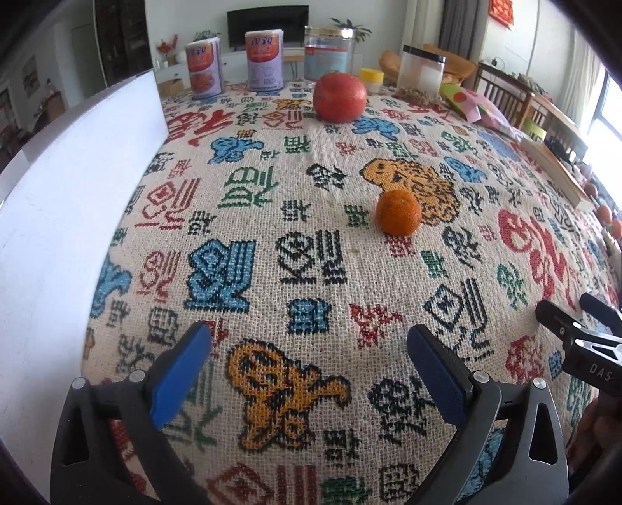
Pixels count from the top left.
Measured from the camera, the surface at (412, 149) is 23.5 cm away.
Measured from the camera, the surface at (409, 112) is 31.7 cm away.
Measured from the camera, the surface at (393, 247) is 15.2 cm away.
Measured from the camera, the surface at (170, 404) is 6.3 cm away.
